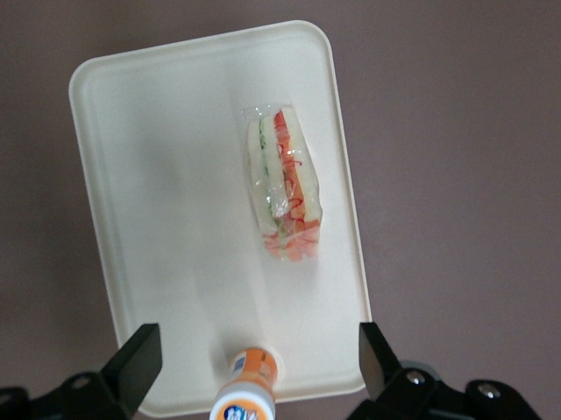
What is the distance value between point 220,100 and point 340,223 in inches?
6.90

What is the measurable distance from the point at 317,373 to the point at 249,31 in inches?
14.17

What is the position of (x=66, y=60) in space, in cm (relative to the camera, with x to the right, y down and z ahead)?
(-22.5, -15.5, 34.5)

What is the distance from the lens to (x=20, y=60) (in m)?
0.35

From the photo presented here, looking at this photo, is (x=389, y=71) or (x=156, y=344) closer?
(x=156, y=344)

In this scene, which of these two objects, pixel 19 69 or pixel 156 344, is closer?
pixel 156 344

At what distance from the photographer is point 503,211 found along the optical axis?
34.1cm

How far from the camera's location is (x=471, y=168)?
1.113 ft

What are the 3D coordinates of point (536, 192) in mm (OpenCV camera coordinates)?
(255, -19, 339)

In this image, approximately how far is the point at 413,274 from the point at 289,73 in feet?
0.79

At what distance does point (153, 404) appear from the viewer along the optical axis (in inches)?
14.31

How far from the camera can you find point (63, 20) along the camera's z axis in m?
0.34

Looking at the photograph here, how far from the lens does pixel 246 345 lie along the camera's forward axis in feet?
1.17

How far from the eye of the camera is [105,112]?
0.35 m

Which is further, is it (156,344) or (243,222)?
(243,222)

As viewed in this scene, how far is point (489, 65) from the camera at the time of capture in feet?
1.09

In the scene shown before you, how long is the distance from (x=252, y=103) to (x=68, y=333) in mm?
318

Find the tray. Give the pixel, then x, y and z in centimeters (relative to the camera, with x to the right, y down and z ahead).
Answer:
(167, 175), at (-12.0, -3.6, 34.9)
